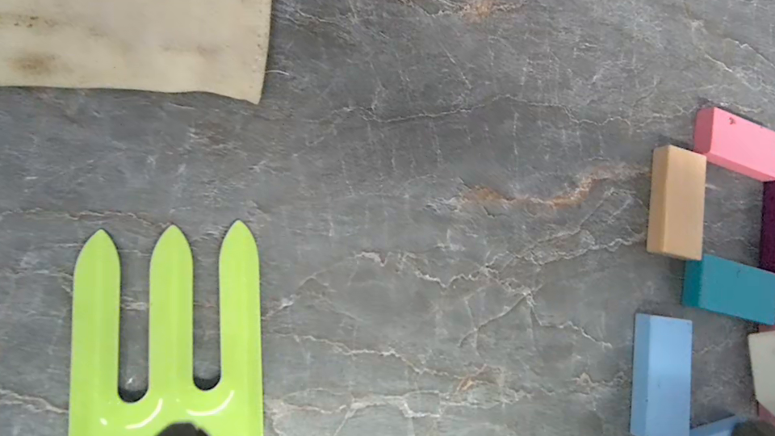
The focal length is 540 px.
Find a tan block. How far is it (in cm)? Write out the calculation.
Location: (676, 200)
Opposite edges: (674, 257), (680, 148)
Span in the image = sqrt((680 - 674)**2 + (257 - 148)**2) = 109 px
True span ~ 6.0 cm
Distance from the camera = focal length * true span / span in the image = 540 * 6.0 / 109 = 29.7 cm
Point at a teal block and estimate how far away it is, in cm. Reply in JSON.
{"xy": [731, 289], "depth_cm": 32.2}
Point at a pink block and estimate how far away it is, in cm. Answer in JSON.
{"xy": [741, 144], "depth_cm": 34.3}
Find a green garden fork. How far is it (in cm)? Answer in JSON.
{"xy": [165, 354], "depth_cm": 22.2}
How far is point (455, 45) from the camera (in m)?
0.296
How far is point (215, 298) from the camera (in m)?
0.235
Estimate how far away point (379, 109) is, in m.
0.275
